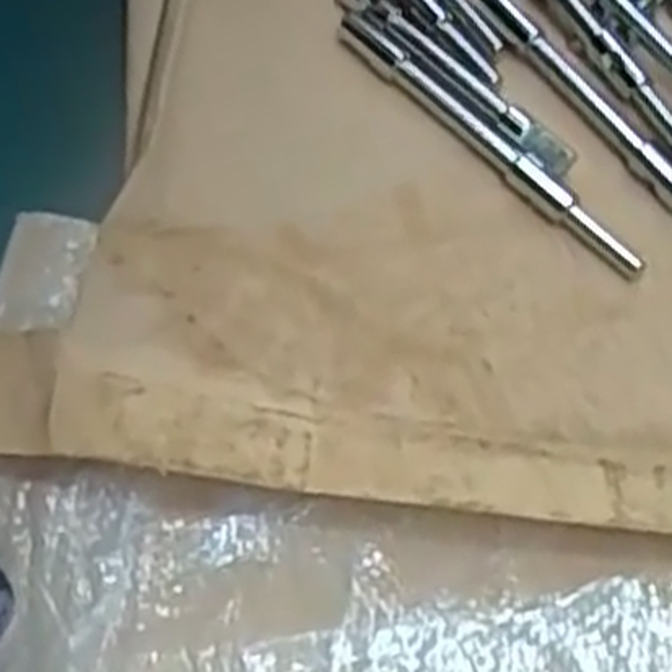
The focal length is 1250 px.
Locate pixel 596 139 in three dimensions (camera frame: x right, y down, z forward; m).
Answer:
(0.074, -0.056, 0.359)

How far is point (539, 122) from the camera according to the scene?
35.8 cm

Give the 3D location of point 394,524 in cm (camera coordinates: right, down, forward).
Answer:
(1.4, 4.5, 30.6)

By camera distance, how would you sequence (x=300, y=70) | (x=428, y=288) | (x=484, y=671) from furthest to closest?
1. (x=300, y=70)
2. (x=428, y=288)
3. (x=484, y=671)

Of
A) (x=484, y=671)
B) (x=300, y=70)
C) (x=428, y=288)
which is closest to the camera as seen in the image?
(x=484, y=671)

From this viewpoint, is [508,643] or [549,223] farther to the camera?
[549,223]

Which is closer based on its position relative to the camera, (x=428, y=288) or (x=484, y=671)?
(x=484, y=671)

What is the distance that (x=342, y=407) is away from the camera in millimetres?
304

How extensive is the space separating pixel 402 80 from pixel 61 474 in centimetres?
15.1

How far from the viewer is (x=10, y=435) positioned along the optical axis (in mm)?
294

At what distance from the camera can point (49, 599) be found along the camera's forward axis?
0.301 m

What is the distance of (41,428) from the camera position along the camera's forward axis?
0.292 meters

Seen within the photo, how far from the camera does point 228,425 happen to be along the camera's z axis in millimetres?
293

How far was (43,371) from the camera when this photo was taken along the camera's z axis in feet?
0.978

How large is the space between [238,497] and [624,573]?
9.3 centimetres

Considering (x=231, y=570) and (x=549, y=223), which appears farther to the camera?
(x=549, y=223)

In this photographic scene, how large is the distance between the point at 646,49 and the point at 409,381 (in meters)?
0.135

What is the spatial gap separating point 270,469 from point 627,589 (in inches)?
3.47

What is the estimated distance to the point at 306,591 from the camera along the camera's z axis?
0.978ft

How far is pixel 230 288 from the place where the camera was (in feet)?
1.015

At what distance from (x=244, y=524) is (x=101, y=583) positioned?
0.037 m

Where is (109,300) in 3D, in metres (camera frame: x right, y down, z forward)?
(-0.055, -0.009, 0.304)

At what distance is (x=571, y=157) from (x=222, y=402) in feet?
0.423
